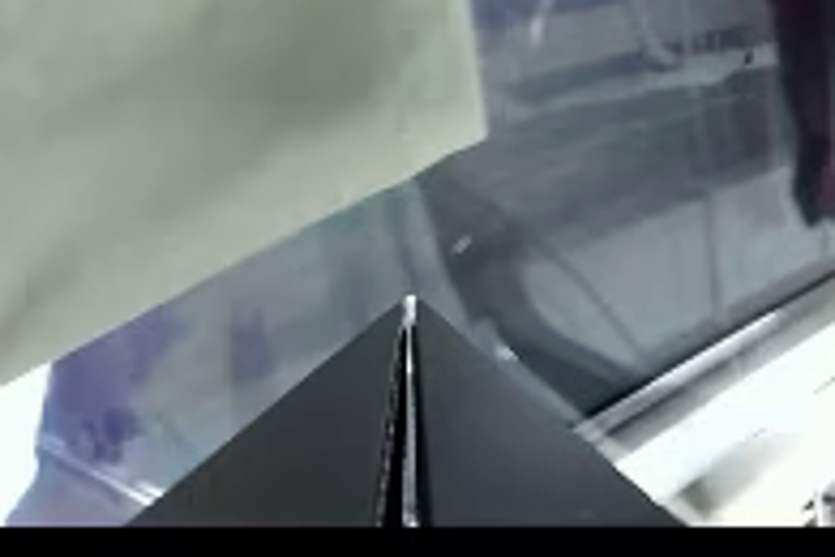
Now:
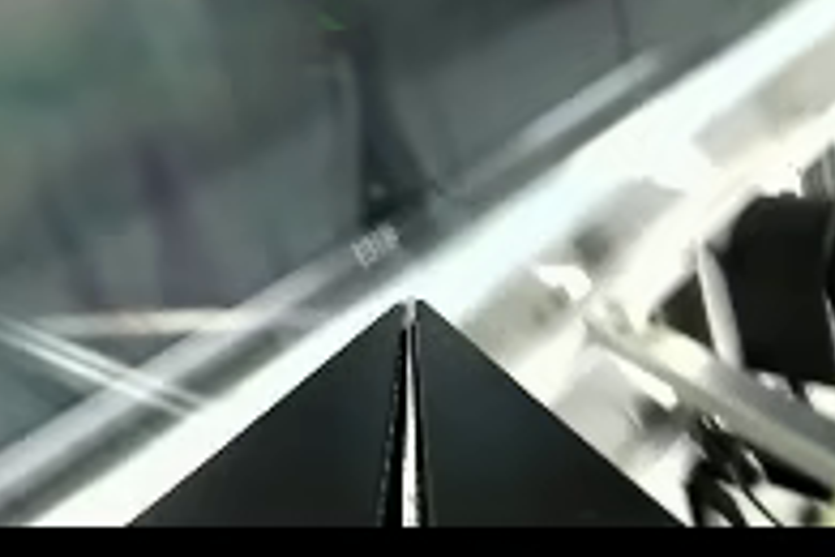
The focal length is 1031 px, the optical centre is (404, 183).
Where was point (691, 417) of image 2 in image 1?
out of view
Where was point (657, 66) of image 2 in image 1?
[785, 315]
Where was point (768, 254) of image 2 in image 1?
out of view
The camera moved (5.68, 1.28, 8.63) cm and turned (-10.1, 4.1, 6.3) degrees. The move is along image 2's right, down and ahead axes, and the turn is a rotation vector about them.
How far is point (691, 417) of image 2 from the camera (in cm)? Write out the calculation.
Same point in image 1: out of view, so can't triangulate
Depth ≈ 70.9 cm
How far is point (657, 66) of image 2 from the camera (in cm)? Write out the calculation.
Same point in image 1: (785, 315)
Lens distortion: small
With the camera's turn undone = (785, 315) rotated by (10.1, -4.1, -6.3) degrees = (704, 94)
Disparity in x = 704 - 657 = 47 px
Pixels from centre = 704 - 404 = 300 px
Depth = (focal length × move right - pixels from centre × move ahead) / disparity = (1031 × 5.68 - 300 × 8.63) / 47 = (5856.08 - 2589) / 47 = 3267.08 / 47 = 69.5 cm
